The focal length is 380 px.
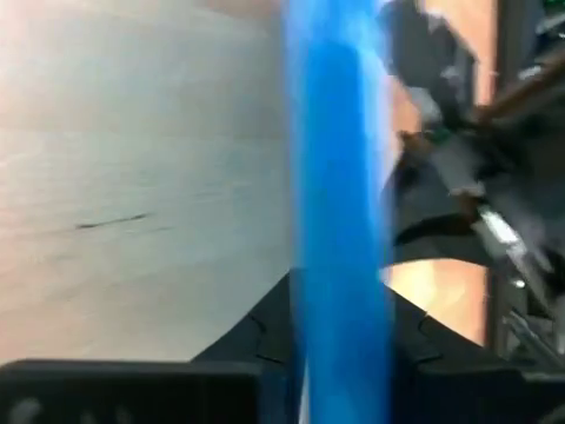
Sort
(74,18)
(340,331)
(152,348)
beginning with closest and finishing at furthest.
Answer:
(340,331) < (74,18) < (152,348)

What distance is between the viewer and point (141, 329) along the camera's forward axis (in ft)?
0.422

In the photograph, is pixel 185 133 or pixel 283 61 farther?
pixel 283 61

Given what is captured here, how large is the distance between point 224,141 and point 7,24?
3.06 inches

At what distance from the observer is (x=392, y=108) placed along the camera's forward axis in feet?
0.894

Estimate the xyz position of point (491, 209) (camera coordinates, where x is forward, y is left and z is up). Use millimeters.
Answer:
(177, -96, 1)

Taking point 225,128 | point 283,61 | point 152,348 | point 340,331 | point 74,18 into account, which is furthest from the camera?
point 283,61

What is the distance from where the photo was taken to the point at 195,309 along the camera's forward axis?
0.480ft

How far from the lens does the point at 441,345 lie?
0.202 ft

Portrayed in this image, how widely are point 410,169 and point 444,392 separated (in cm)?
14.5

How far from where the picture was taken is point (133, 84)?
0.122 m

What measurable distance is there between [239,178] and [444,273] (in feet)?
0.968

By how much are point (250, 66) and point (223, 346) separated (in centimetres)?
13.3

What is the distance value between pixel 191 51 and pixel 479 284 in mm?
487

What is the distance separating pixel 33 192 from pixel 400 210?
153mm

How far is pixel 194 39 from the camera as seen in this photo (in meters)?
0.141

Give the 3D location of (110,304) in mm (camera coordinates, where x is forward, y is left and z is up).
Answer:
(119, 55, -29)

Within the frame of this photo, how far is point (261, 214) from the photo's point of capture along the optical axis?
0.174m

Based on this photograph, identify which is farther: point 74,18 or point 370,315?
point 74,18

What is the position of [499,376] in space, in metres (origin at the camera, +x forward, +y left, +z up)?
(0.037, -0.021, -0.016)

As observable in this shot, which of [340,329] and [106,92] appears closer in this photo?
[340,329]

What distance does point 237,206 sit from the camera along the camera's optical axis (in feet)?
0.531

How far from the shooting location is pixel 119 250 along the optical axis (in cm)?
12.1
